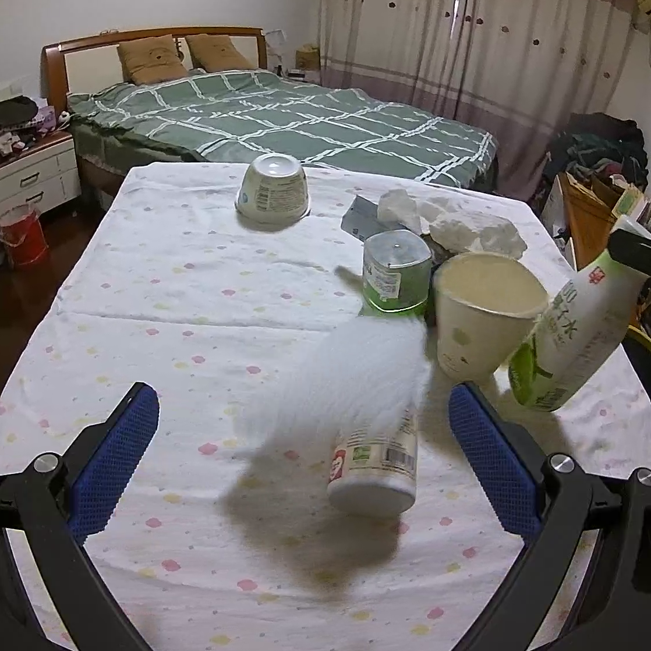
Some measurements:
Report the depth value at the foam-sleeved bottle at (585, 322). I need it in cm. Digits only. 17.2
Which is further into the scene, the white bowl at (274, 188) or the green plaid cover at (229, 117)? green plaid cover
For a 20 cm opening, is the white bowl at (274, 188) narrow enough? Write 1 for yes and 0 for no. 1
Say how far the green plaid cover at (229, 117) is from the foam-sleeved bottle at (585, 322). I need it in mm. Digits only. 1618
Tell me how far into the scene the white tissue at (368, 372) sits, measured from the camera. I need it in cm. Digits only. 25.8
